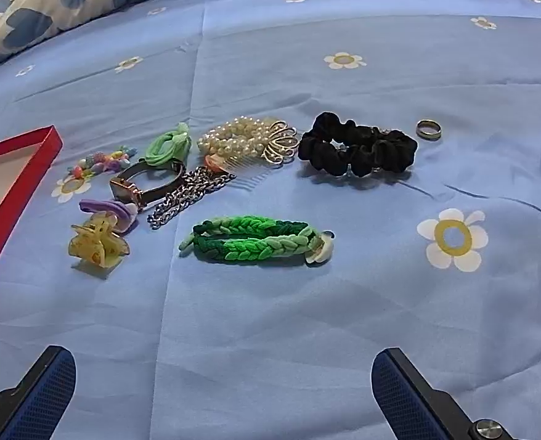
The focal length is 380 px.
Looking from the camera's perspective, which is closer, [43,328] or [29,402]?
[29,402]

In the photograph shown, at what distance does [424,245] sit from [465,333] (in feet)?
0.196

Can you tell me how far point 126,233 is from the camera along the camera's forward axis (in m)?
0.269

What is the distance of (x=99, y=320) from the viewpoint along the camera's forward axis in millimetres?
210

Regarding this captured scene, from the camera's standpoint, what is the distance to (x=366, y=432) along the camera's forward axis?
0.482 ft

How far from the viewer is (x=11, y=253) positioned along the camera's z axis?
27.1 centimetres

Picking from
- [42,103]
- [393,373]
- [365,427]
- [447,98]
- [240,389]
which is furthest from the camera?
[42,103]

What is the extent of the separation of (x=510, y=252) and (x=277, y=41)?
422 mm

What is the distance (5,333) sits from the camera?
0.207 meters

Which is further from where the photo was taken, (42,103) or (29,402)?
(42,103)

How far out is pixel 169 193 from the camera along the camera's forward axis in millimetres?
291

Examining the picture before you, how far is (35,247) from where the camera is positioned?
10.68 inches

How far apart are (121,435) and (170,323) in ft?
0.228

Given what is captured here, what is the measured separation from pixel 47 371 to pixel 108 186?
258 mm

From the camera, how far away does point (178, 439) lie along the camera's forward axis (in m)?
0.152

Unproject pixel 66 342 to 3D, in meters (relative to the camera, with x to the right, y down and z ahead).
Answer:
(-0.123, 0.074, 0.198)

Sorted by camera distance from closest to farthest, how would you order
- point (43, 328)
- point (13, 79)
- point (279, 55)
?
point (43, 328) < point (279, 55) < point (13, 79)

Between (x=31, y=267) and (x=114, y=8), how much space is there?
85.2 centimetres

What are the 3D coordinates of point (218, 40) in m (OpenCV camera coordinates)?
(-0.072, -0.274, 0.529)

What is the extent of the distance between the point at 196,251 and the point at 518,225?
214mm

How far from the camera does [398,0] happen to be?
1.971 ft

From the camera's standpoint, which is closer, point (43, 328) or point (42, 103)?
point (43, 328)

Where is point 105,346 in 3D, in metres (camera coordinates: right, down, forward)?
(-0.093, 0.072, 0.194)
